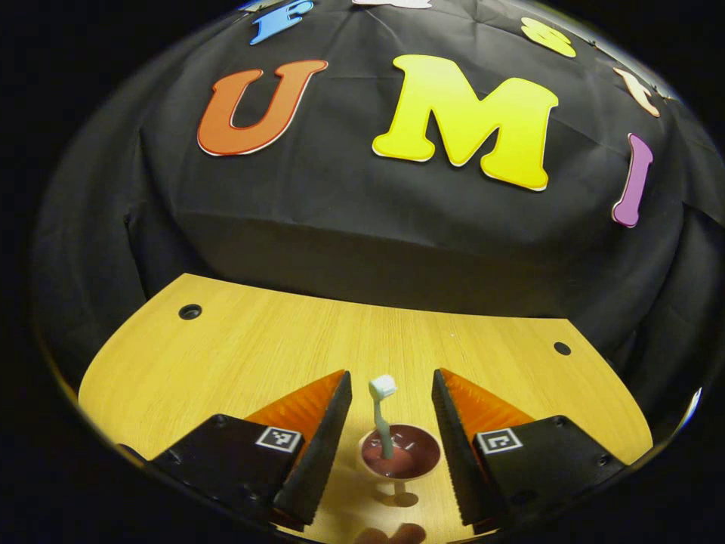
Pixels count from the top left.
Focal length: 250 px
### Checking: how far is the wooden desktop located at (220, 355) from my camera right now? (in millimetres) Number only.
300

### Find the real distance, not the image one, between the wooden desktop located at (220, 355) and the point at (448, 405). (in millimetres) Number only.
337

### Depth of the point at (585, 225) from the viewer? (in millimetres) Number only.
358

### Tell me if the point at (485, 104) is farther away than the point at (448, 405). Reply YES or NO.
YES

